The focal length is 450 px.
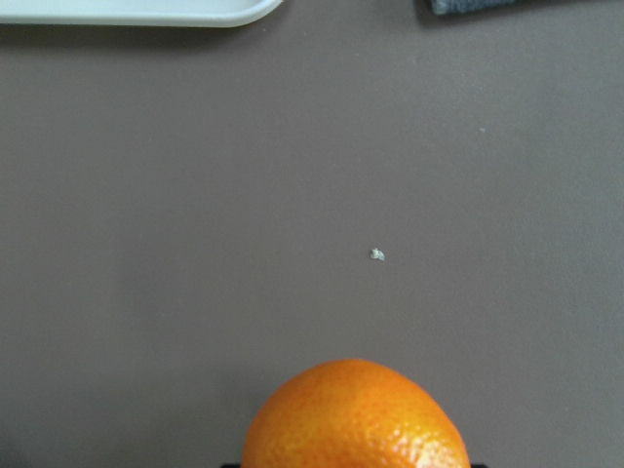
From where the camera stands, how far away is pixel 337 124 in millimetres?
206

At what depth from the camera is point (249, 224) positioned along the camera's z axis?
20.6 cm

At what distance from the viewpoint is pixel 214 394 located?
20.0cm

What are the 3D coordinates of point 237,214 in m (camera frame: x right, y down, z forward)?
(-0.035, -0.008, 0.207)

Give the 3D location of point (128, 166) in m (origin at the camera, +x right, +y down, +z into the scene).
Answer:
(-0.088, -0.032, 0.215)

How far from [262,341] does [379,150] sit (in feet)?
0.328

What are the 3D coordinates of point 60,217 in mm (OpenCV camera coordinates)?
(-122, -7, 217)

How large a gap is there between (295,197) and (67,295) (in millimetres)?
118

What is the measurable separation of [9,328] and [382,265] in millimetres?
180

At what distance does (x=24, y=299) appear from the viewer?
0.707 ft

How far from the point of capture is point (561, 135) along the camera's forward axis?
19.4cm

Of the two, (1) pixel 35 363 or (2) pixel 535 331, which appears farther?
(1) pixel 35 363

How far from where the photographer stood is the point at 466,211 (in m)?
0.196

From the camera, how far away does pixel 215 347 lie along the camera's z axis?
0.662 ft

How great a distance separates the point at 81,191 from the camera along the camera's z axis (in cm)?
21.7

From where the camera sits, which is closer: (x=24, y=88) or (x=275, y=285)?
(x=275, y=285)

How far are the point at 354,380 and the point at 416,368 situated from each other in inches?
2.85

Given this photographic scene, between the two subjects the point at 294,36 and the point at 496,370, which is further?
the point at 294,36

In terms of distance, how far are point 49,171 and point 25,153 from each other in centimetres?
1.6

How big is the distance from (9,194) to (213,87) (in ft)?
0.375

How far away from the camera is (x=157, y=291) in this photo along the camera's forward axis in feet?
0.681
